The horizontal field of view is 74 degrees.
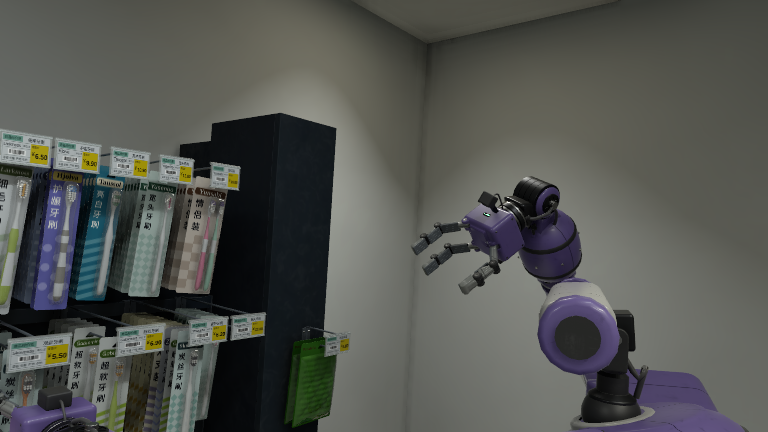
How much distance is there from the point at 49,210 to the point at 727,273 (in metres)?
2.224

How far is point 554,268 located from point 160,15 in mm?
1542

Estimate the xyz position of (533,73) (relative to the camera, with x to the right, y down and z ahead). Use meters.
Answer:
(0.746, -0.711, 2.552)

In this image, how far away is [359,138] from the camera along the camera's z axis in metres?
2.546

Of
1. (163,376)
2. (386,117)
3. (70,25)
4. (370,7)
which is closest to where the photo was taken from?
(163,376)

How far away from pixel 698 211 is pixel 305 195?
1670 mm

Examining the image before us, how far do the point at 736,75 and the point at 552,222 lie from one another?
157.8cm

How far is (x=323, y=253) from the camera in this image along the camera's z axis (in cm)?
132.3

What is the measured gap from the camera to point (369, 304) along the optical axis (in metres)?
2.639

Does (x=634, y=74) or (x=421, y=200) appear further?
(x=421, y=200)

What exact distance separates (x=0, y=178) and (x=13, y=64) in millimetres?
899

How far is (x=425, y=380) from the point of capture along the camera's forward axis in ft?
9.328

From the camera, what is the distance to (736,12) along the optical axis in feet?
6.655

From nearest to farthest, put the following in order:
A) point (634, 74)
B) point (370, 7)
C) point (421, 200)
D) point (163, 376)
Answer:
point (163, 376) → point (634, 74) → point (370, 7) → point (421, 200)

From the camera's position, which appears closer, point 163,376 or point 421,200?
point 163,376

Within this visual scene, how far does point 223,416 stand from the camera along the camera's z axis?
127.2 centimetres

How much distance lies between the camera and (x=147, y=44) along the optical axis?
5.632 ft

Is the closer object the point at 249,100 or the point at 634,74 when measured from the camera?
the point at 249,100

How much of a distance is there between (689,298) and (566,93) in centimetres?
105.5

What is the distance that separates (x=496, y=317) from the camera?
2.597m

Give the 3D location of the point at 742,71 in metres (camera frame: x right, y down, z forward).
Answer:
(1.404, -0.566, 2.004)

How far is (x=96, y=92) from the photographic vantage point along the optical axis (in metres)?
1.598

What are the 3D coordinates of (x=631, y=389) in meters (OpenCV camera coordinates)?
(0.371, 0.260, 0.766)
